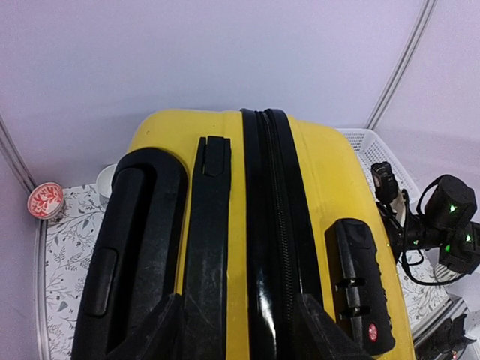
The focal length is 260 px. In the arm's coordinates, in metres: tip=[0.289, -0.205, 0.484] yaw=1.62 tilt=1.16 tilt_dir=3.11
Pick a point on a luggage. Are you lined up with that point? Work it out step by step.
Luggage: pixel (242, 247)
Spot straight below the gripper: (228, 317)
Offset right in the image ≈ 0.008 m
Offset up in the image ≈ 0.040 m
Image right, in the arm's axes = (cos(yaw), sin(yaw)) = (cos(1.62), sin(1.62)) = (-0.049, 0.999)
Image up, in the arm's axes = (-sin(yaw), cos(yaw)) = (-0.999, -0.049)
Move = offset right × image right + offset up × image up = 0.008 × (-0.049, 0.999) + 0.040 × (-0.999, -0.049) = (-0.040, 0.006) m
New position = tip + move = (0.289, -0.205) + (-0.040, 0.006) = (0.249, -0.199) m
Length of the move = √((-0.040)² + 0.006²) = 0.040 m
Lined up (within 0.02 m)? 0.040 ≥ 0.02, so no
